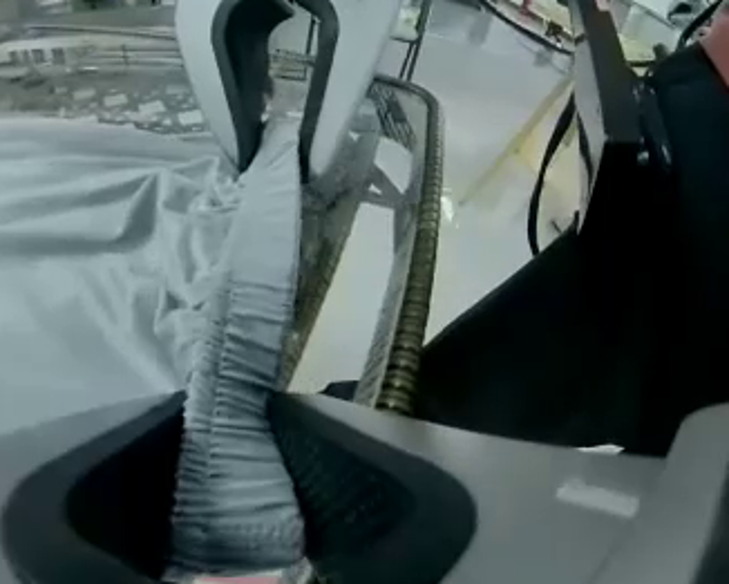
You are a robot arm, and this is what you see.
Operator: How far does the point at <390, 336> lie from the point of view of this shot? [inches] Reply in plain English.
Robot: The camera is separated from the point at <390, 336> by 6 in.
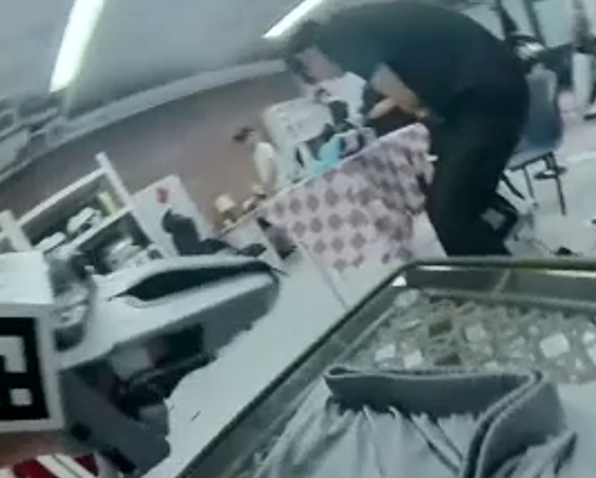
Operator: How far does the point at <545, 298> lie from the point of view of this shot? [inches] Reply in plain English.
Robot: The camera is separated from the point at <545, 298> by 9 in.
